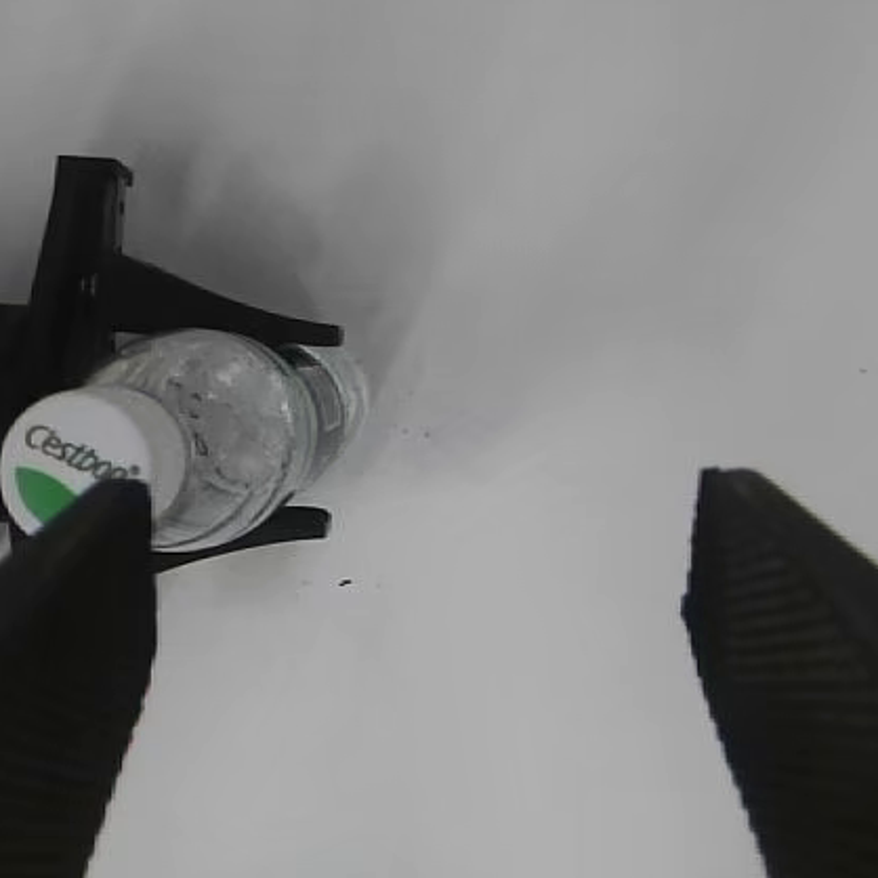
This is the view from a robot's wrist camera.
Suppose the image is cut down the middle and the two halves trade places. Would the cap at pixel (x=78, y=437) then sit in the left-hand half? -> no
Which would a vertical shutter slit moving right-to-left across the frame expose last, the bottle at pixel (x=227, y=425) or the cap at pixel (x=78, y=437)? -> the cap
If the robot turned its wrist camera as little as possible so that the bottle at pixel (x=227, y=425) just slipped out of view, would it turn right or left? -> right
